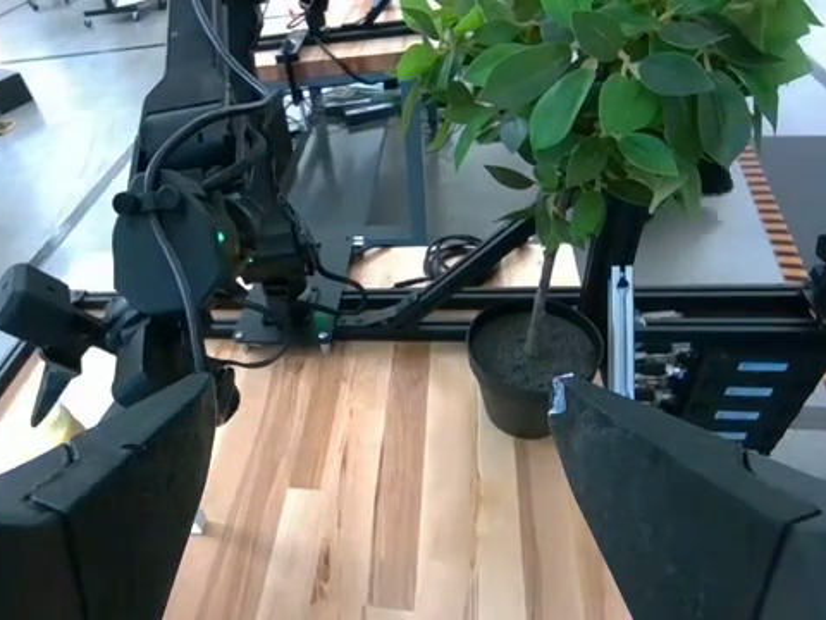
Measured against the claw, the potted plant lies right.
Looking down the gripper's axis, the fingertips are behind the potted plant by 20.7 cm.
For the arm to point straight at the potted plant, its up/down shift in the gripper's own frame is 6.9 cm up.
